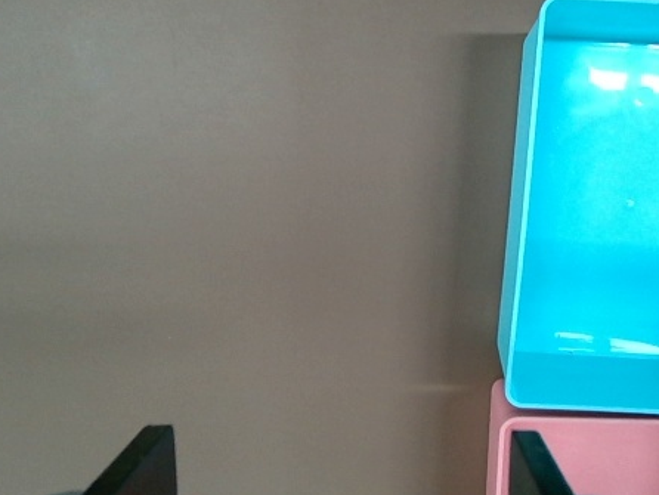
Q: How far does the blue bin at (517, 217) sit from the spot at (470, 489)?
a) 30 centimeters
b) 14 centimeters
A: a
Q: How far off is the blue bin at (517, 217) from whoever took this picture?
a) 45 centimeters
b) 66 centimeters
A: a
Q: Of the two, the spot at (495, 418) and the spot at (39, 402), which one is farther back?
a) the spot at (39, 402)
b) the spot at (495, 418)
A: a
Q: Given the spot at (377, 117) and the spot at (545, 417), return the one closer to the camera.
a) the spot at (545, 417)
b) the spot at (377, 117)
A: a
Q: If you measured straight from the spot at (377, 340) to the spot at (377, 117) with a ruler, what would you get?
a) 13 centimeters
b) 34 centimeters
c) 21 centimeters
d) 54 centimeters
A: c
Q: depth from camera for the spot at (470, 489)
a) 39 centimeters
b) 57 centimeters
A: b
